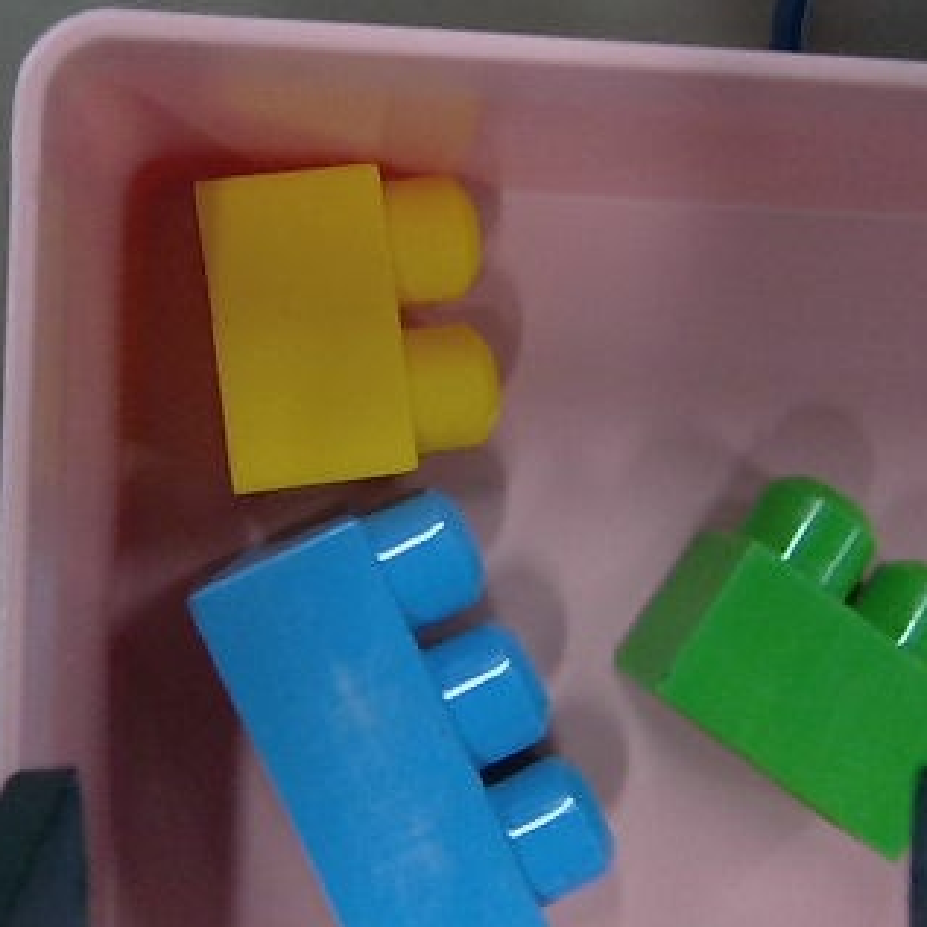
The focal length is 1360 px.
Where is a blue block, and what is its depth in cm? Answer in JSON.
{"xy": [372, 723], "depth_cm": 27.3}
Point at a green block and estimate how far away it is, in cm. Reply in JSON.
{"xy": [820, 671], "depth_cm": 28.4}
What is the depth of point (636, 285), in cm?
31.7
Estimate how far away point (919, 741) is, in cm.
28.6
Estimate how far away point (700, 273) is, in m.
0.319
